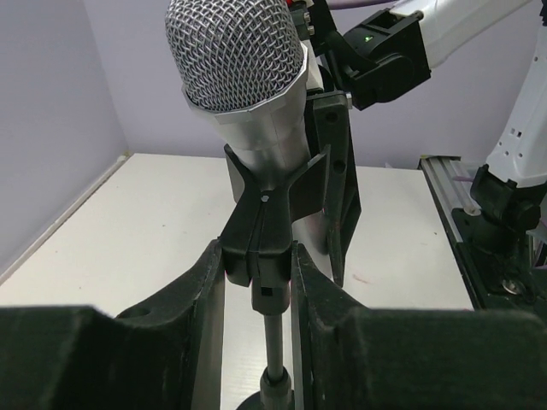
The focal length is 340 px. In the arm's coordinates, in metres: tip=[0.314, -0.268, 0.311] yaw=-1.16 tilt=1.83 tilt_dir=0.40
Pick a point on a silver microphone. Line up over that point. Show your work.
Silver microphone: pixel (240, 55)
Spot straight below the gripper: (261, 251)
Offset right in the image ~ -0.002 m
Offset up in the image ~ 0.015 m
Image right, in the arm's axes = (cos(yaw), sin(yaw)) = (cos(-1.16), sin(-1.16)) = (0.399, -0.917)
Image up, in the arm's axes = (-sin(yaw), cos(yaw)) = (0.917, 0.399)
Move = offset right * image right + offset up * image up = -0.002 * (0.399, -0.917) + 0.015 * (0.917, 0.399) = (0.013, 0.008) m
Target = tip + move = (0.314, -0.268) + (0.013, 0.008) = (0.327, -0.260) m
Length of the move = sqrt(0.013**2 + 0.008**2) = 0.015 m
Already lined up (within 0.02 m)? 0.015 < 0.02, so yes
